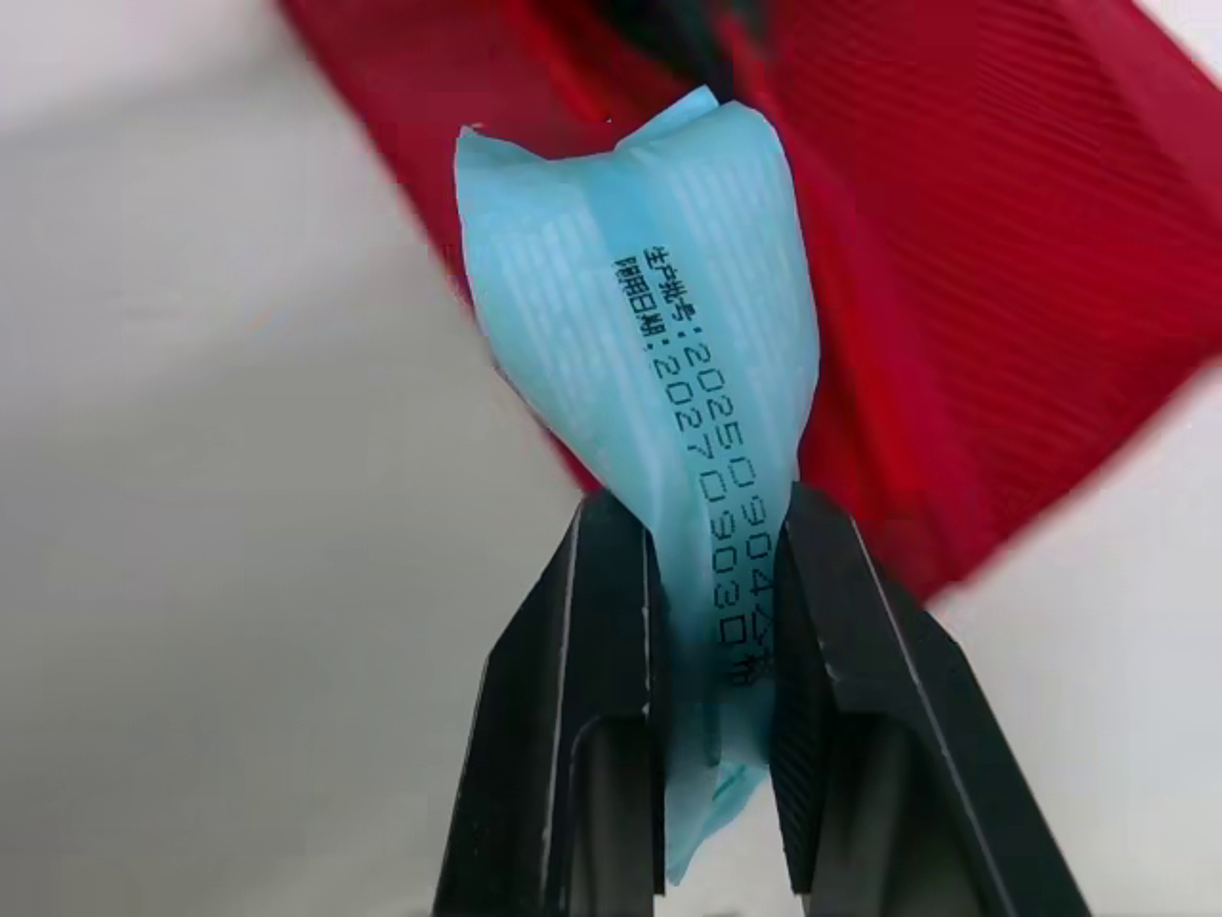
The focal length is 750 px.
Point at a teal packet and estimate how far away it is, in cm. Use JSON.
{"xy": [638, 276], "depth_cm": 8.0}
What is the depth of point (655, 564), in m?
0.072
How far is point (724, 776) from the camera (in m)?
0.079
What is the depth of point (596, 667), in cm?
6.1
